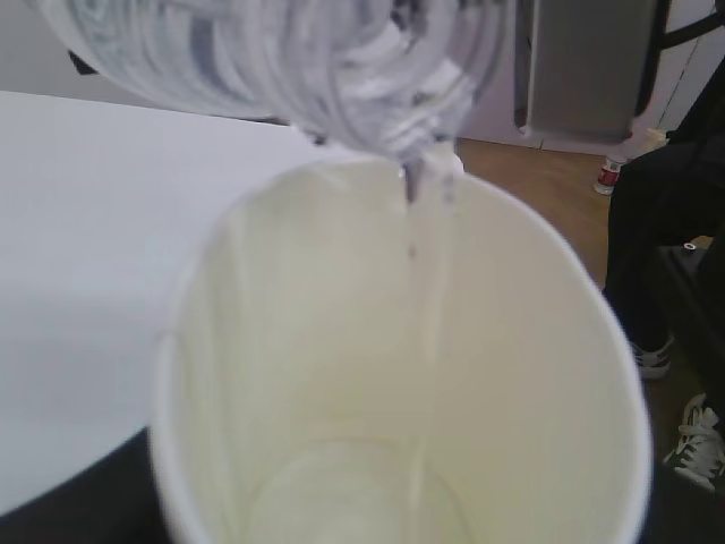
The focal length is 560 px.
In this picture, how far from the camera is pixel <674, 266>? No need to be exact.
About 0.32 m.
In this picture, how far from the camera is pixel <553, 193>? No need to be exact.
About 1.97 m.
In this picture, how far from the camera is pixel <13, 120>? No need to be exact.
About 0.45 m.
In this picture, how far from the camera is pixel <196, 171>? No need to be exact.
About 0.42 m.
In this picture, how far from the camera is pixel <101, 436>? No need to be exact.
About 0.24 m.
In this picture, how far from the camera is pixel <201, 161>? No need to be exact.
About 0.44 m.
